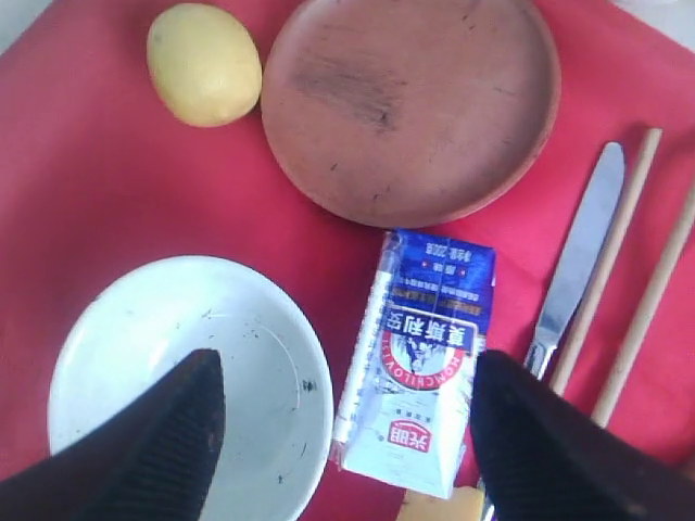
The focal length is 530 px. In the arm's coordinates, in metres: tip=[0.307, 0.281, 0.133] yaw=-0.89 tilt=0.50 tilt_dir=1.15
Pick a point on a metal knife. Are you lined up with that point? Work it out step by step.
Metal knife: pixel (592, 221)
Going straight down, the gripper lands at: (402, 343)
Gap right in the picture ~ 0.083 m
Gap up in the picture ~ 0.055 m
Picture right, in the arm's axes = (cos(yaw), sin(yaw)) = (cos(-0.89), sin(-0.89)) = (0.629, -0.777)
Picture up, in the arm's axes = (-sin(yaw), cos(yaw)) = (0.777, 0.629)
Move = gap right * picture right + gap up * picture up = 0.083 * (0.629, -0.777) + 0.055 * (0.777, 0.629) = (0.095, -0.030) m
New position = tip + move = (0.307, 0.281) + (0.095, -0.030) = (0.402, 0.251) m
Length of the move = sqrt(0.095**2 + (-0.030)**2) = 0.100 m
Lined up (within 0.02 m)? 0.100 >= 0.02, so no
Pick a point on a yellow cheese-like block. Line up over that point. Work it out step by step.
Yellow cheese-like block: pixel (462, 499)
Going straight down, the gripper lands at: (402, 343)
Gap right in the picture ~ 0.023 m
Gap up in the picture ~ -0.070 m
Picture right, in the arm's axes = (cos(yaw), sin(yaw)) = (cos(-0.89), sin(-0.89)) = (0.629, -0.777)
Picture up, in the arm's axes = (-sin(yaw), cos(yaw)) = (0.777, 0.629)
Move = gap right * picture right + gap up * picture up = 0.023 * (0.629, -0.777) + (-0.070) * (0.777, 0.629) = (-0.040, -0.062) m
New position = tip + move = (0.307, 0.281) + (-0.040, -0.062) = (0.267, 0.219) m
Length of the move = sqrt((-0.040)**2 + (-0.062)**2) = 0.074 m
Already lined up (within 0.02 m)? 0.074 >= 0.02, so no
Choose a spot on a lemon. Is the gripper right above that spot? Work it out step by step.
Lemon: pixel (203, 62)
Going straight down, the gripper lands at: (402, 343)
Gap right in the picture ~ -0.099 m
Gap up in the picture ~ 0.129 m
Picture right, in the arm's axes = (cos(yaw), sin(yaw)) = (cos(-0.89), sin(-0.89)) = (0.629, -0.777)
Picture up, in the arm's axes = (-sin(yaw), cos(yaw)) = (0.777, 0.629)
Move = gap right * picture right + gap up * picture up = -0.099 * (0.629, -0.777) + 0.129 * (0.777, 0.629) = (0.038, 0.158) m
New position = tip + move = (0.307, 0.281) + (0.038, 0.158) = (0.345, 0.439) m
Length of the move = sqrt(0.038**2 + 0.158**2) = 0.163 m
Lined up (within 0.02 m)? 0.163 >= 0.02, so no
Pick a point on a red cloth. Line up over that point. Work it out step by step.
Red cloth: pixel (112, 187)
Going straight down, the gripper lands at: (402, 343)
Gap right in the picture ~ -0.171 m
Gap up in the picture ~ 0.077 m
Picture right, in the arm's axes = (cos(yaw), sin(yaw)) = (cos(-0.89), sin(-0.89)) = (0.629, -0.777)
Picture up, in the arm's axes = (-sin(yaw), cos(yaw)) = (0.777, 0.629)
Move = gap right * picture right + gap up * picture up = -0.171 * (0.629, -0.777) + 0.077 * (0.777, 0.629) = (-0.048, 0.181) m
New position = tip + move = (0.307, 0.281) + (-0.048, 0.181) = (0.259, 0.462) m
Length of the move = sqrt((-0.048)**2 + 0.181**2) = 0.187 m
Already lined up (within 0.02 m)? 0.187 >= 0.02, so no
